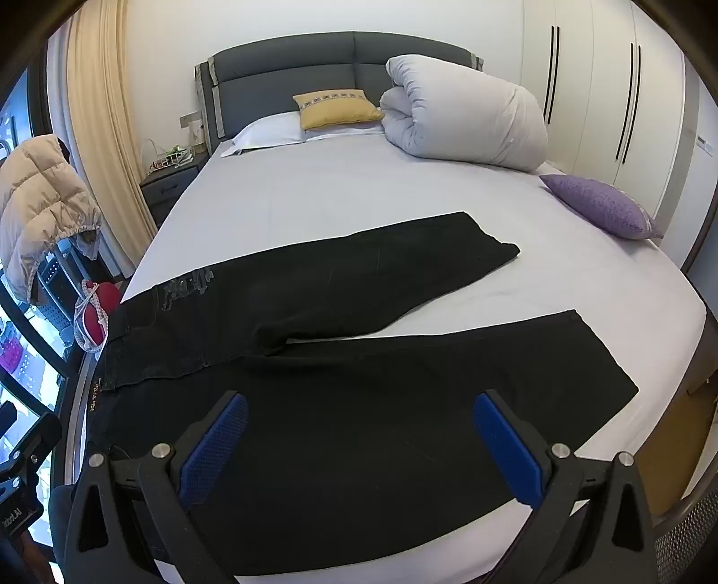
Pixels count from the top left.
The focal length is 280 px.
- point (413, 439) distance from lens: 241 mm
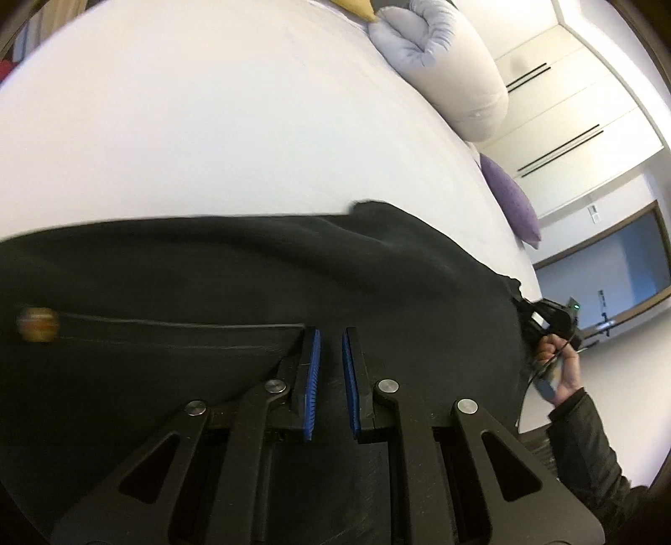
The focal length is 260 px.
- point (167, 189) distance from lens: 122 mm
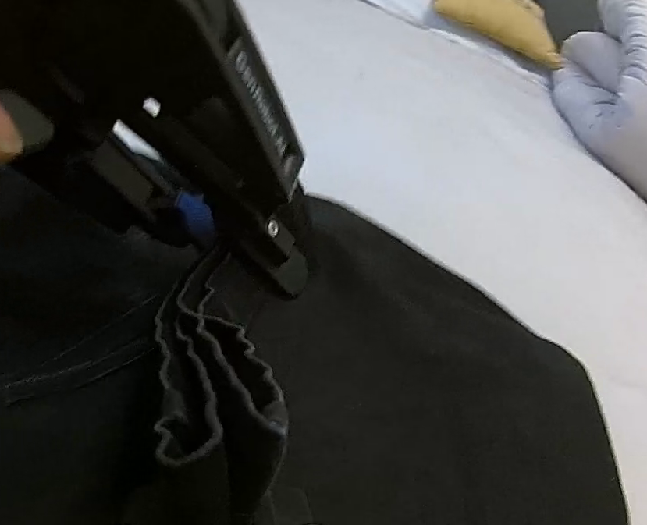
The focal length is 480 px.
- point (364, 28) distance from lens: 883 mm
